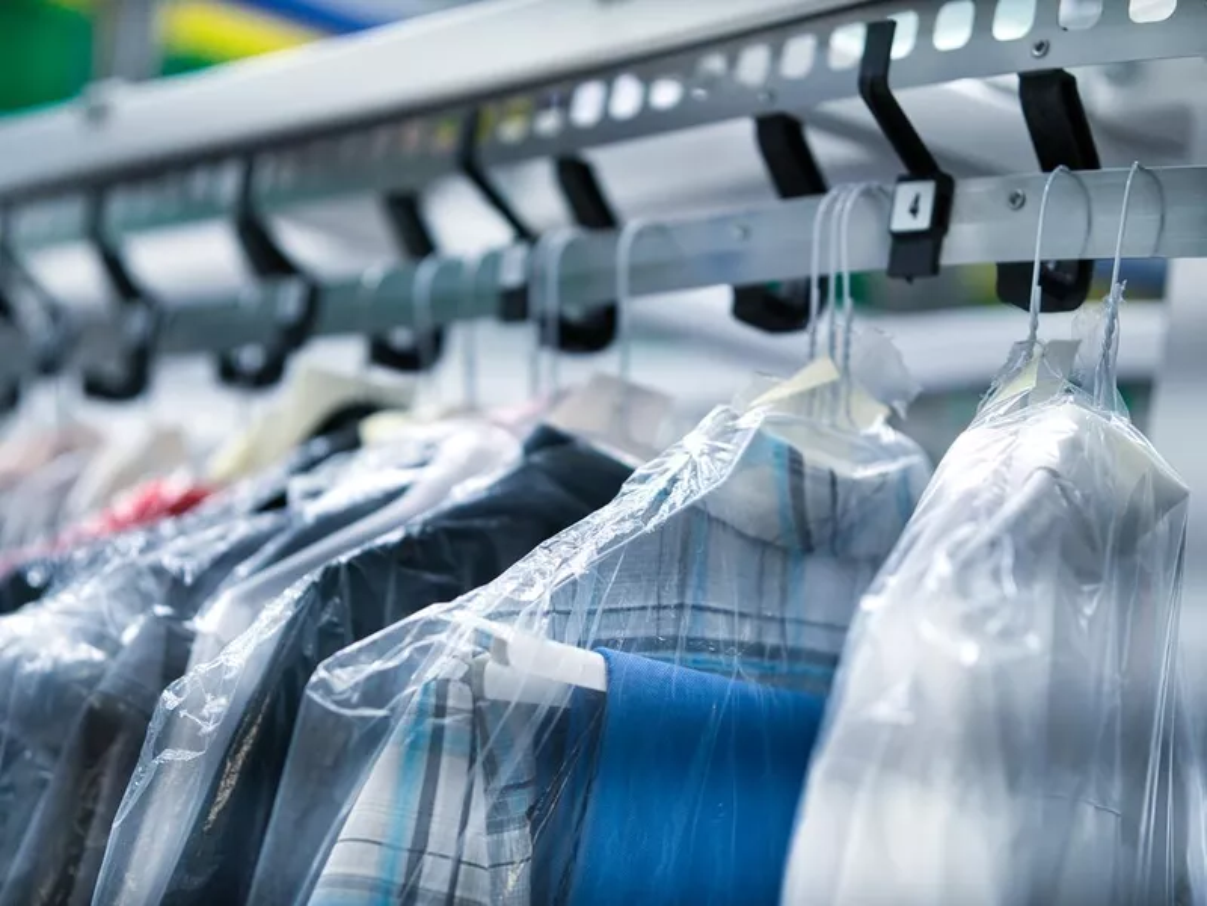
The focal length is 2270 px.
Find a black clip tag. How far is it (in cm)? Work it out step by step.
Position in the image: (919, 165)
Endpoints: (874, 23), (931, 274)
Size in the image = sqrt((931 - 874)^2 + (274 - 23)^2) = 257 px
True size ≈ 13.0 cm
Depth = focal length * true size / size in the image = 2270 * 13.0 / 257 = 114.8 cm
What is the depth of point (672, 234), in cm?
126.5
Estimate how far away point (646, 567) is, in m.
1.062
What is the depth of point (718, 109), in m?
1.245
